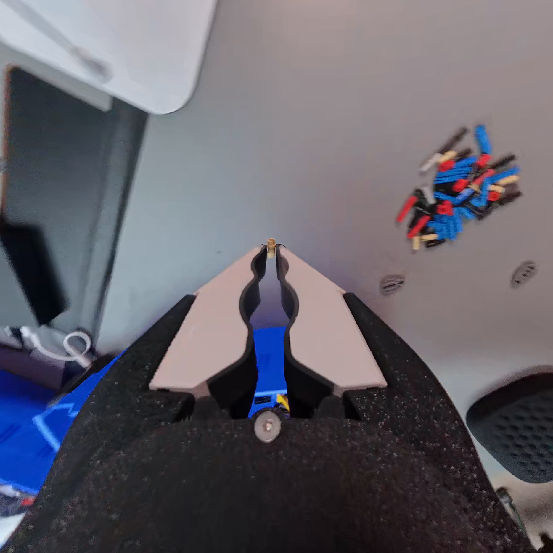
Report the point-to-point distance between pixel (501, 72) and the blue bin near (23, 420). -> approximately 579 mm
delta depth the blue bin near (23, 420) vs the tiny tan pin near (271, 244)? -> approximately 140 mm
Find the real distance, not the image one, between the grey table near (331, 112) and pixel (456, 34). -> approximately 96 mm
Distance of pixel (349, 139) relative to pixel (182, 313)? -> approximately 194 mm
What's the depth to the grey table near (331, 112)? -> approximately 191 mm
